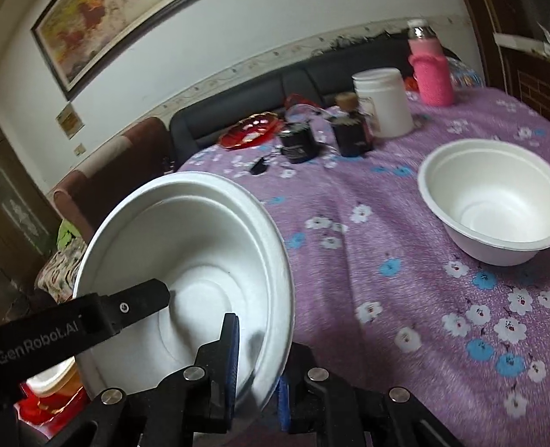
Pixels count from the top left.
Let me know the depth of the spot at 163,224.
14.1cm

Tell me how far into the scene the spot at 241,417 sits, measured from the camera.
7.2cm

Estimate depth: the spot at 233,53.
146.9cm

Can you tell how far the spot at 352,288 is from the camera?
20.9cm

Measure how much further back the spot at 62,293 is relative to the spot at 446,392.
155.9cm

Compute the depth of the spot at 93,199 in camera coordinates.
117.8cm

